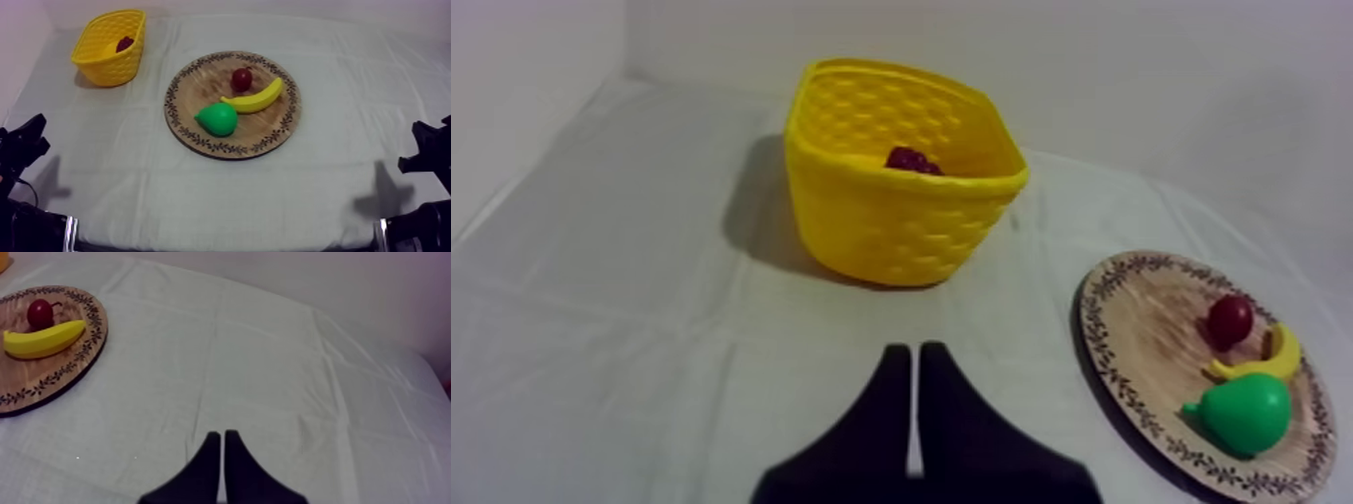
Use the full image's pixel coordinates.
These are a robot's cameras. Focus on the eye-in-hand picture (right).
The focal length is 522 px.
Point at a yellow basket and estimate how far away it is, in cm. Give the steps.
Position in the image: (881, 228)
Endpoints: (786, 149), (1008, 204)
Span in the image = sqrt((1008 - 786)**2 + (204 - 149)**2) = 229 px
Real span ~ 17.0 cm
Depth = focal length * real span / span in the image = 522 * 17.0 / 229 = 38.8 cm
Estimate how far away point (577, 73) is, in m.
0.507
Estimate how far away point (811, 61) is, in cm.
63.8
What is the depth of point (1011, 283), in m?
0.467
